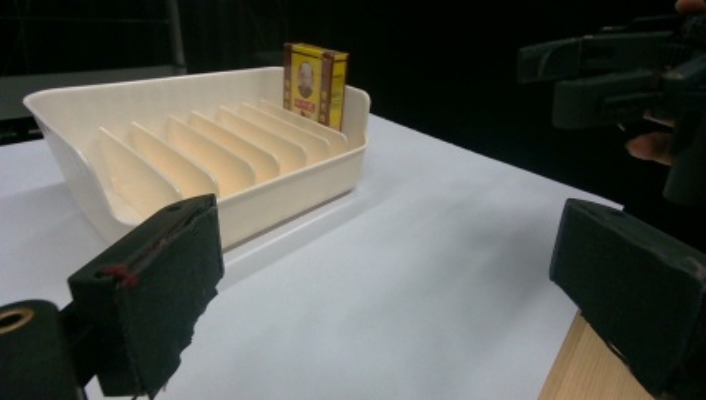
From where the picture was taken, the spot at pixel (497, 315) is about 24.3 centimetres away.
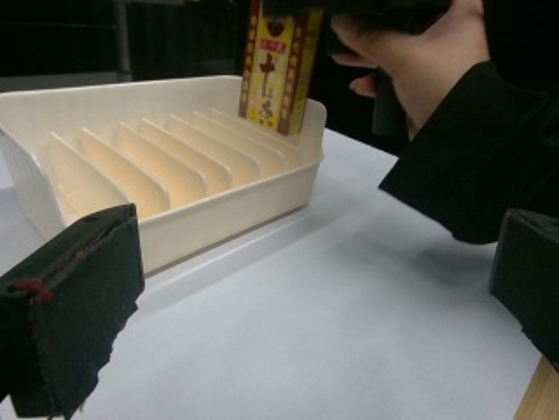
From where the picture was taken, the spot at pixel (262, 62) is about 32.7 centimetres away.
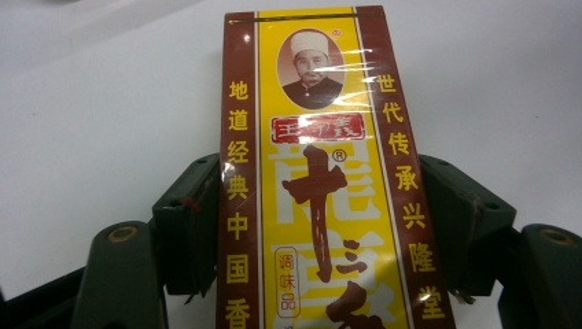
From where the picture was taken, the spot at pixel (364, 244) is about 7.5 centimetres away.
